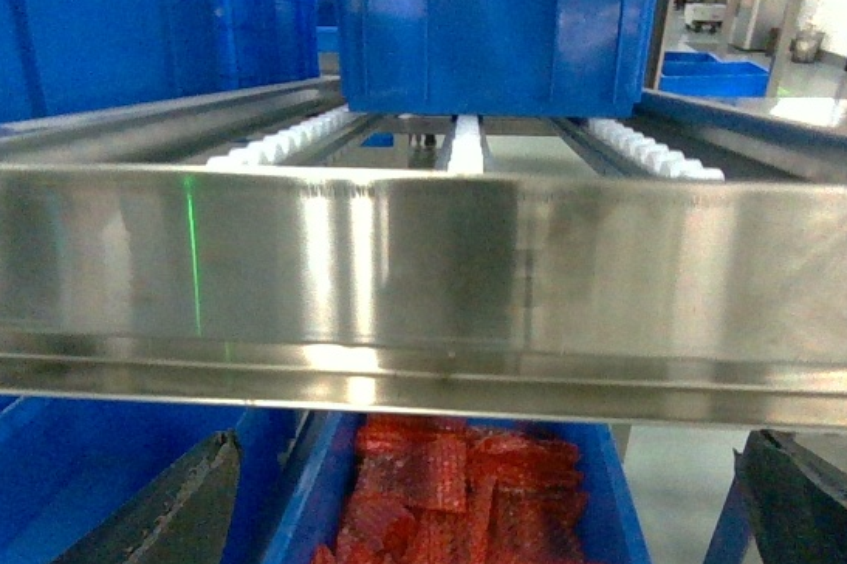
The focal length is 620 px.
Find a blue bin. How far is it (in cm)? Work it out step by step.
Location: (491, 24)
Opposite edges: (339, 24), (651, 24)
Apparent span = 651 - 339 = 312 px
True span ≈ 32.3 cm
Distance = focal length · true span / apparent span = 620 · 32.3 / 312 = 64.2 cm
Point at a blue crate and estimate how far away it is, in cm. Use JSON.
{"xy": [609, 527], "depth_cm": 65.5}
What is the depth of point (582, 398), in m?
0.249
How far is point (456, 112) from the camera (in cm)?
68.2
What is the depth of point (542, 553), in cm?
70.0
